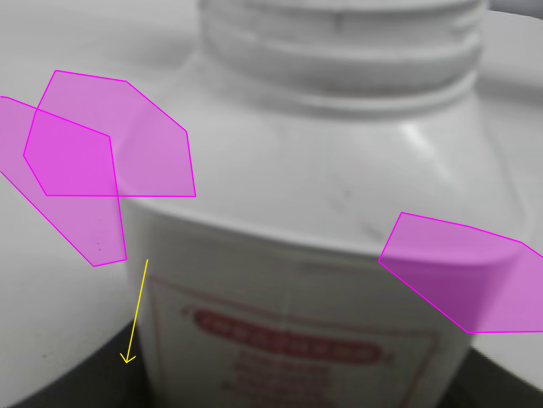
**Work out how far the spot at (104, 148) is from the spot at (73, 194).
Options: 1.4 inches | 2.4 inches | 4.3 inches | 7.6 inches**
1.4 inches

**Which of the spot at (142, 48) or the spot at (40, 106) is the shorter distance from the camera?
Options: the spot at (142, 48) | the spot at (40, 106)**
the spot at (40, 106)

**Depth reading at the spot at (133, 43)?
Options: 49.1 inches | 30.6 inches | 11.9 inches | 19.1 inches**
11.9 inches

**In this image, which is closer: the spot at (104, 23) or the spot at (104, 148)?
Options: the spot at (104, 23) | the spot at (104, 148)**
the spot at (104, 148)

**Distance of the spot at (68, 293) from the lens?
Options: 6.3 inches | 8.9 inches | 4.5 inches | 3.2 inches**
6.3 inches

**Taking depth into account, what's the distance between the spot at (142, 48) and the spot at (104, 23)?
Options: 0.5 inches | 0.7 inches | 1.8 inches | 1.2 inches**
1.8 inches

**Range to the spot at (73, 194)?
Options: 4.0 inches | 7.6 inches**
7.6 inches

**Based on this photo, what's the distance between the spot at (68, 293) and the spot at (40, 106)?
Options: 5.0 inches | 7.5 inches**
5.0 inches

